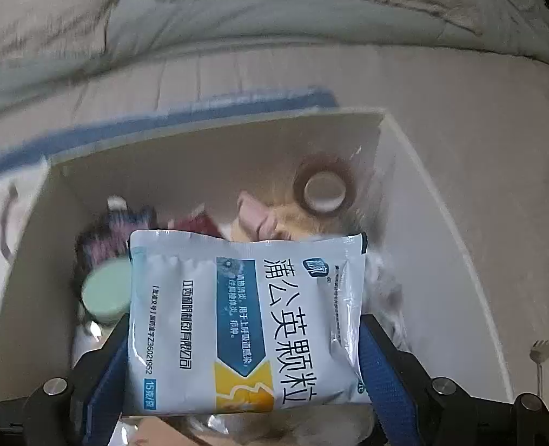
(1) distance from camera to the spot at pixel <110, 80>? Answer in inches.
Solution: 19.4
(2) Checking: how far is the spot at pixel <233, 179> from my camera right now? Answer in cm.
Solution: 23.0
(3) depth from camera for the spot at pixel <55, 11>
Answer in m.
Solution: 0.425
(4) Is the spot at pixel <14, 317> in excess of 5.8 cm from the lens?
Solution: yes
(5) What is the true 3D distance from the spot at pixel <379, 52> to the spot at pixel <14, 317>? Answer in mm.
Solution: 576
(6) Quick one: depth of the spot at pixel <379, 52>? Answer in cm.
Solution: 48.3
